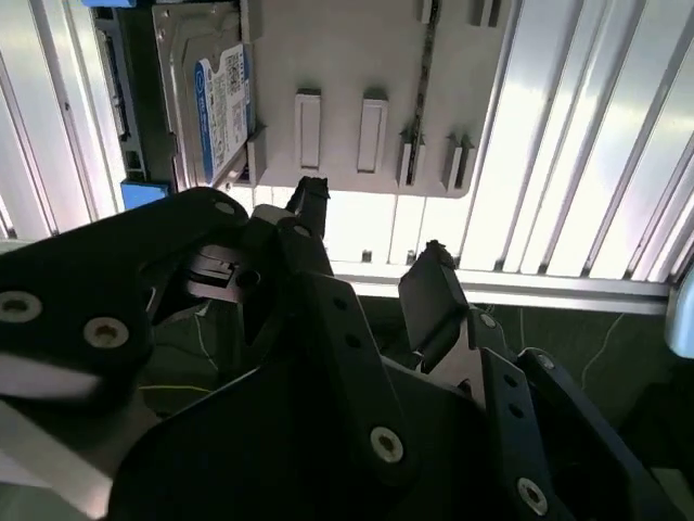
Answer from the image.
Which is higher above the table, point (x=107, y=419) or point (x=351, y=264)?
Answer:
point (x=107, y=419)
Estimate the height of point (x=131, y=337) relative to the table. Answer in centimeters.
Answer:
28.2 centimetres
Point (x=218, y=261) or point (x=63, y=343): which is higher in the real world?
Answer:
point (x=63, y=343)
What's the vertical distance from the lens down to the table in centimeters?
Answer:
32.8 centimetres
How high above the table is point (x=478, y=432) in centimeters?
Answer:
27.5 centimetres
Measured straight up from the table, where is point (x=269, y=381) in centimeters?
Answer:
27.7 centimetres
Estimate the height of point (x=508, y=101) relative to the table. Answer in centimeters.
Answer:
0.0 centimetres
